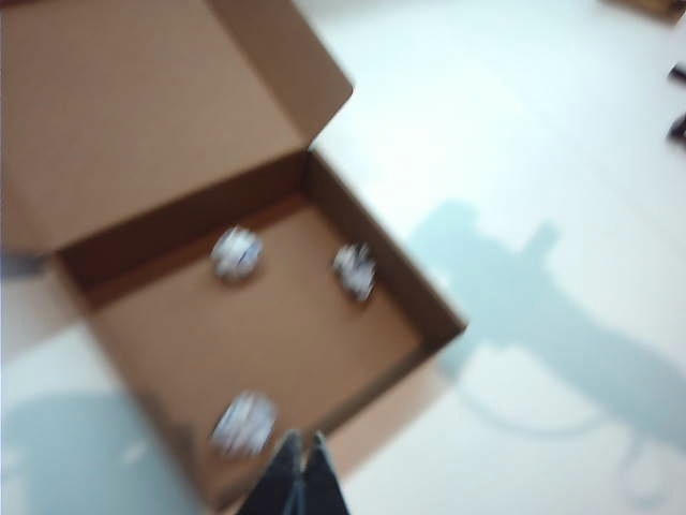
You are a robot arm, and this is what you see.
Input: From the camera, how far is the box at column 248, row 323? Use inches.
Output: 14.4 inches
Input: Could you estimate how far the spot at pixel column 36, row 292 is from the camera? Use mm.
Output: 339 millimetres
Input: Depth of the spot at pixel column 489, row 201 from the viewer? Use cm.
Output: 48.3 centimetres
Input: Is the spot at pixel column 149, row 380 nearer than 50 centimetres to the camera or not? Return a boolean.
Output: true
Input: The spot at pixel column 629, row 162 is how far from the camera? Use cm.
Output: 56.3 centimetres
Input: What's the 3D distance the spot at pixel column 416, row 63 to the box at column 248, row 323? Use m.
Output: 0.357 metres
